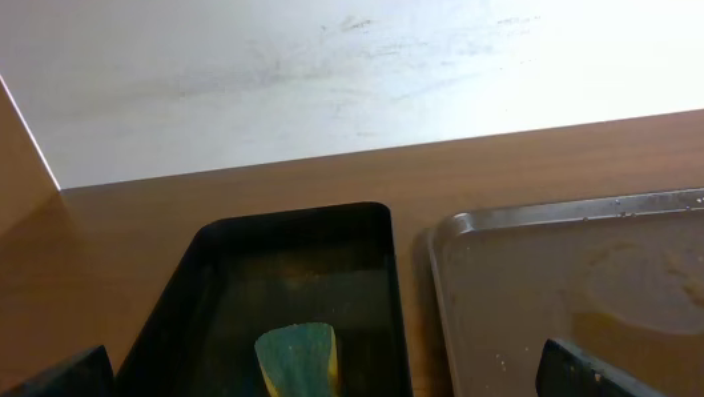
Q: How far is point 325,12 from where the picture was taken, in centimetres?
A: 54.8
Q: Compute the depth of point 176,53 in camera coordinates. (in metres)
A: 0.582
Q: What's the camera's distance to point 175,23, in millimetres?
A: 563
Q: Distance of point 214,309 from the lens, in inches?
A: 14.5
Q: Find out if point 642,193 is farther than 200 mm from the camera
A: Yes.
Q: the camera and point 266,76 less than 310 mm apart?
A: No.
